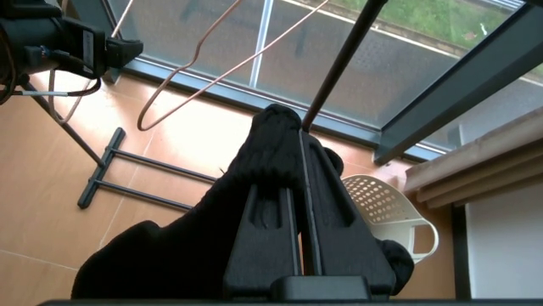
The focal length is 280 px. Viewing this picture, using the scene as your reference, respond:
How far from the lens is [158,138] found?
4.444ft

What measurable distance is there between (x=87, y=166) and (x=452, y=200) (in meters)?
1.73

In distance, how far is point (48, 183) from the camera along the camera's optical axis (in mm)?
1192

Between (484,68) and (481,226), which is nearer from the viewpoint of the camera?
(484,68)

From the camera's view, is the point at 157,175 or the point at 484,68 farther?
the point at 157,175

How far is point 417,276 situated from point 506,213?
480 mm

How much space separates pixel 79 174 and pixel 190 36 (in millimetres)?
801

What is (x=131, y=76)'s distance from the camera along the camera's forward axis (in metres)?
1.46

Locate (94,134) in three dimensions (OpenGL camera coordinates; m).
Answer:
(-0.844, 0.090, -1.309)

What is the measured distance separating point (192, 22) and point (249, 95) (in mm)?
447

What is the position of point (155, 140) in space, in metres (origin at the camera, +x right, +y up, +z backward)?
(-0.564, 0.063, -1.348)

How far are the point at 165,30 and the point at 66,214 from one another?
2.991ft

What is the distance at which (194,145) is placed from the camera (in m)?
1.37

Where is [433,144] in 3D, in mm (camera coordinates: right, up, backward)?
(876, 51, -1472)

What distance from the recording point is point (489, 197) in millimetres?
1285

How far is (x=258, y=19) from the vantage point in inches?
42.57

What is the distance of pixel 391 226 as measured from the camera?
3.953ft

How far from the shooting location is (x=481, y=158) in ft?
3.46

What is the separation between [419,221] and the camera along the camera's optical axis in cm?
107.9

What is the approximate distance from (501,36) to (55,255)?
1821mm
